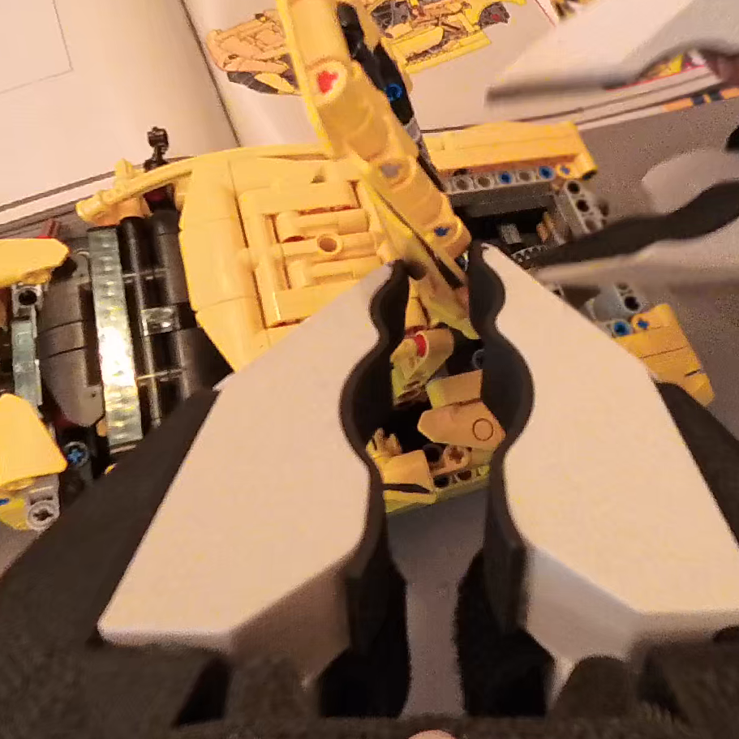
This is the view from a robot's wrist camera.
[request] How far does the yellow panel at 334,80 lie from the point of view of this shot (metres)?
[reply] Close to 0.096 m.
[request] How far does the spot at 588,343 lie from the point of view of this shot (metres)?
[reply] Close to 0.100 m.
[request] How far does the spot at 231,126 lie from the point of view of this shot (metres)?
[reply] Close to 0.261 m.
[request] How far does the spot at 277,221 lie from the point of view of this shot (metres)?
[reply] Close to 0.174 m.
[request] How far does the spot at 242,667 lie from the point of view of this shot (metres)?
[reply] Close to 0.067 m.
